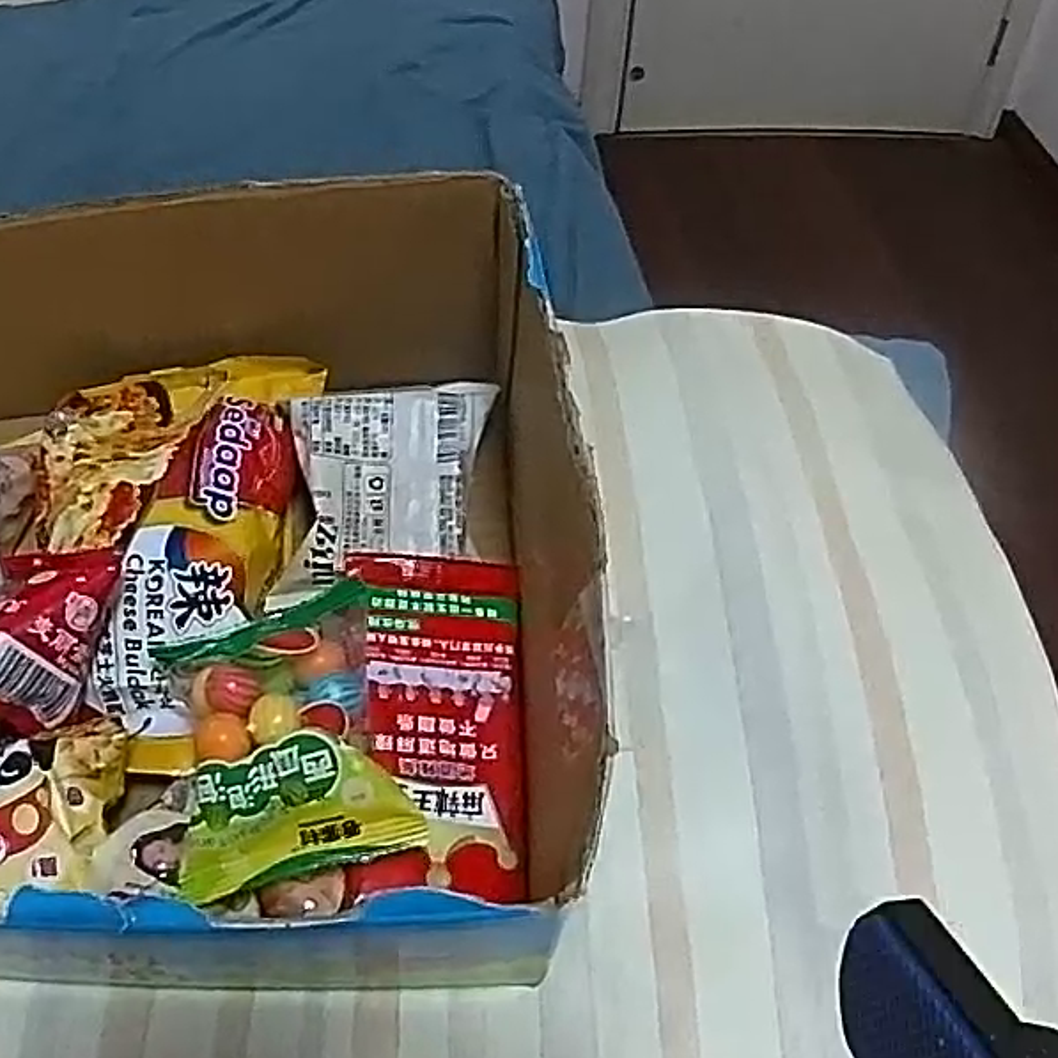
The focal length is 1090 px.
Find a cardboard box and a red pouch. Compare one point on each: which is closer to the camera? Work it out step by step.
Cardboard box: at (399, 273), depth ≈ 40.3 cm
Red pouch: at (25, 665), depth ≈ 35.0 cm
Compare the depths: 35.0 < 40.3
Closer: red pouch
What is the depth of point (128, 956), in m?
0.296
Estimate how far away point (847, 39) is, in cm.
174.5
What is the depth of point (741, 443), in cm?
44.0
